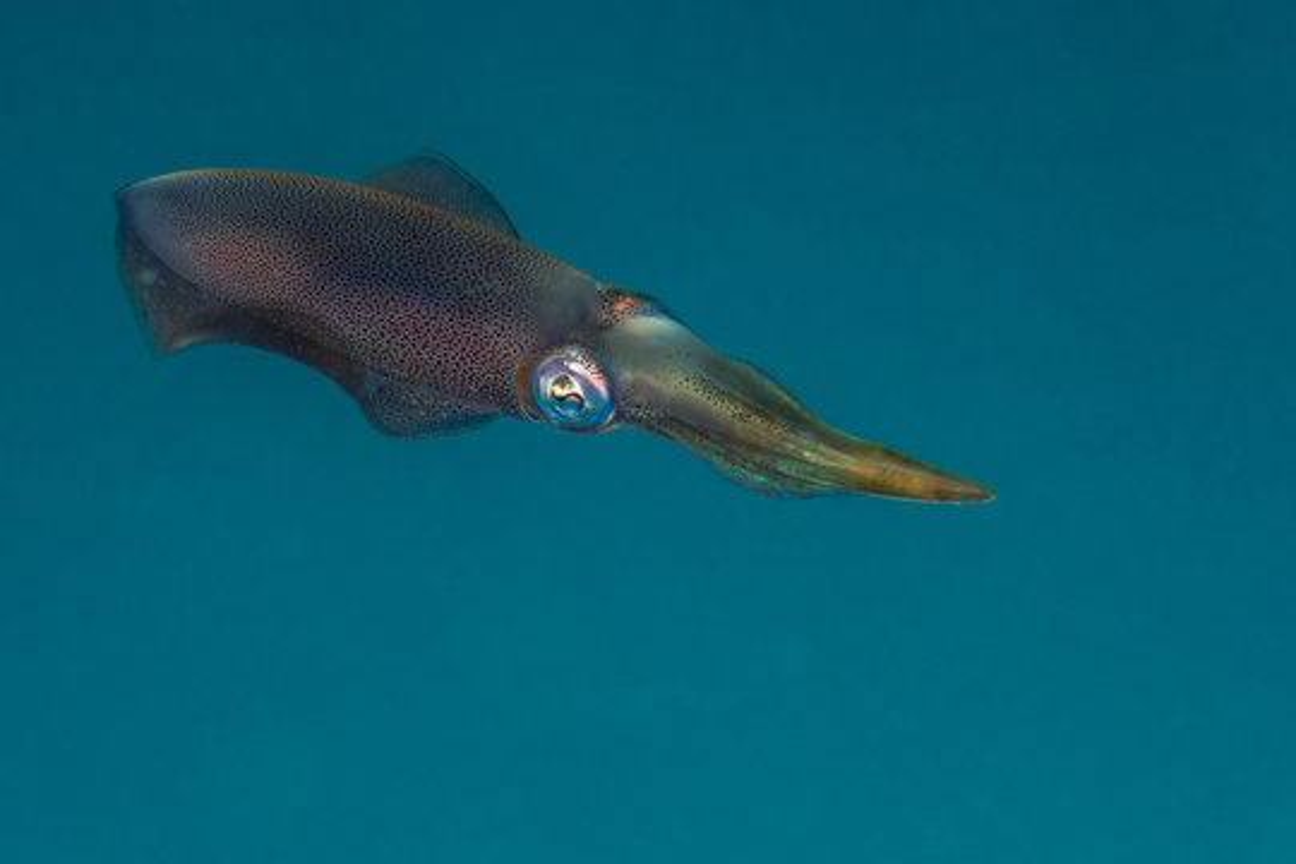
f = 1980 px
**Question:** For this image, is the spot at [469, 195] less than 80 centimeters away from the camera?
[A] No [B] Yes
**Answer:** [B] Yes

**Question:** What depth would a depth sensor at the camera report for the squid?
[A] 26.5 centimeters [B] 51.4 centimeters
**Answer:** [B] 51.4 centimeters

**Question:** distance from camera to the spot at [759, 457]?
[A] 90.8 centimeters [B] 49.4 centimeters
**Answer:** [B] 49.4 centimeters

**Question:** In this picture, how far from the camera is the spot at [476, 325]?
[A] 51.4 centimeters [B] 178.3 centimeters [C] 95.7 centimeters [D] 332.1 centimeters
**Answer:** [A] 51.4 centimeters

